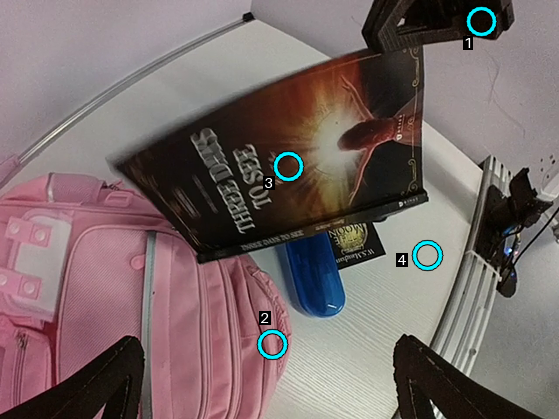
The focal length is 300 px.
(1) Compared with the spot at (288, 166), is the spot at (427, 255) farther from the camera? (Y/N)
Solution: Y.
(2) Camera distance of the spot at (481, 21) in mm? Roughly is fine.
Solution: About 136 mm.
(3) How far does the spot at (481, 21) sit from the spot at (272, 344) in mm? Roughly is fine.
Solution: About 326 mm.
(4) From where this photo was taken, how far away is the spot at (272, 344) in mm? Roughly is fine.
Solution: About 275 mm.
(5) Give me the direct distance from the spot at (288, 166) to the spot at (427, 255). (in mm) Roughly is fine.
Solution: About 375 mm.
